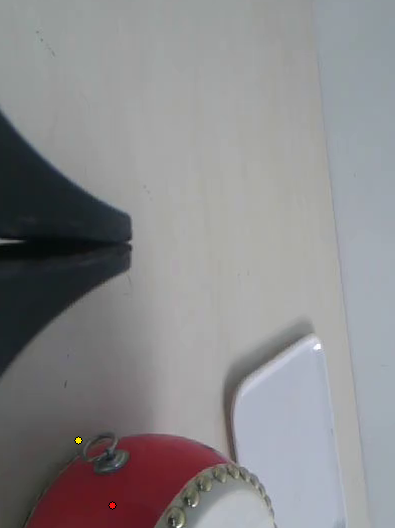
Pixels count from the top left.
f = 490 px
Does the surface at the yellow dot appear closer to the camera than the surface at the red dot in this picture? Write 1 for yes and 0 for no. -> 0
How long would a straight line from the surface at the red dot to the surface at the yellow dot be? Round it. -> About 3in.
